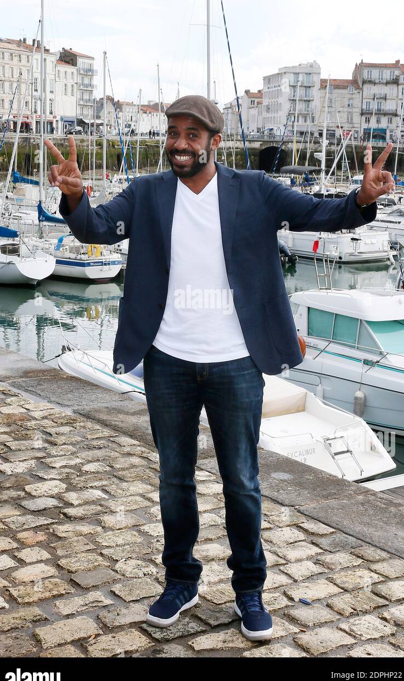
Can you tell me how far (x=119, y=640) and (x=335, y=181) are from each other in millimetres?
42836

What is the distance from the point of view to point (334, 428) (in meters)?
9.59

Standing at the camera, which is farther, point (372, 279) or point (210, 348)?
point (372, 279)

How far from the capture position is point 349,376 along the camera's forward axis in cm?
1267

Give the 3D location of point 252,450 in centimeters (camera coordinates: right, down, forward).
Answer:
(19, 41, 306)

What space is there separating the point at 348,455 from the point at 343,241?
26.3 meters

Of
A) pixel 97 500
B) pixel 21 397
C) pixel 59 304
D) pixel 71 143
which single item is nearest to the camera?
pixel 71 143

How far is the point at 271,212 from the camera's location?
3017 mm

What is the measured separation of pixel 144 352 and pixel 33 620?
1.15 m

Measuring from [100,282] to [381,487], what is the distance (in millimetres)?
20570

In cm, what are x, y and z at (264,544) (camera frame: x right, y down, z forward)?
(30, 98, 398)

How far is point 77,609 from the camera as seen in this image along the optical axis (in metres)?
3.28

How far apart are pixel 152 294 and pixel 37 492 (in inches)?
79.2

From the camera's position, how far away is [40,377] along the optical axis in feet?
23.9

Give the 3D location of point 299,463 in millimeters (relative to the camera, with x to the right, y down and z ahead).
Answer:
(622, 780, 5213)

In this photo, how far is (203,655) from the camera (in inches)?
116

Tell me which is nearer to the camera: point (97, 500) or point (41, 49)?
point (97, 500)

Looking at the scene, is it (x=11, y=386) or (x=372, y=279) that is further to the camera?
(x=372, y=279)

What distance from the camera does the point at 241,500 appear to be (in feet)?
10.1

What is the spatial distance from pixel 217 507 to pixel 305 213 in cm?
205

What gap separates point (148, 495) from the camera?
4.56 metres

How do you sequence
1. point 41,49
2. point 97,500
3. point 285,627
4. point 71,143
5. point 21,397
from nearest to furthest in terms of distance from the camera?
1. point 71,143
2. point 285,627
3. point 97,500
4. point 21,397
5. point 41,49

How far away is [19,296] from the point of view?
25818 mm
